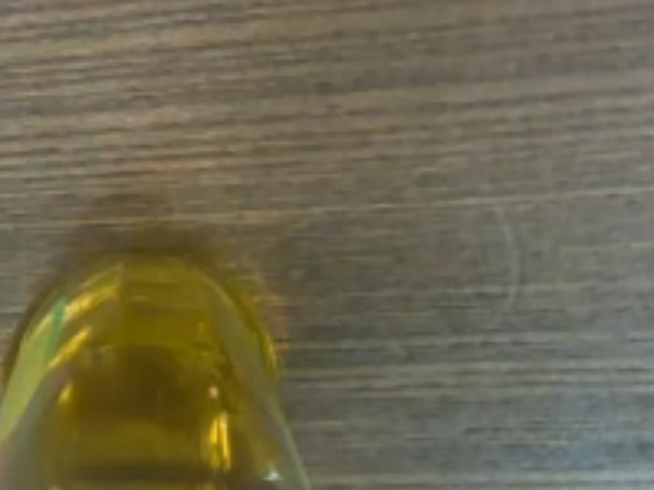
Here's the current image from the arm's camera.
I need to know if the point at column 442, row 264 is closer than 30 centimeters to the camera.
Yes.
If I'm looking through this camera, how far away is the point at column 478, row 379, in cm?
19.1 centimeters.
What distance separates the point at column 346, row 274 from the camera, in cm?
18.4 centimeters.
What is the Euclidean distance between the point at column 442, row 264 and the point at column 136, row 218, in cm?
5.2 centimeters.
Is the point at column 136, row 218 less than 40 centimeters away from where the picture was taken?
Yes.
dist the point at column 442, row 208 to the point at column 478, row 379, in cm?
3.1 centimeters.
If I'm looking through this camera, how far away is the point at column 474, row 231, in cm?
18.5 centimeters.
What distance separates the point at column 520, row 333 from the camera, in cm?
19.0 centimeters.
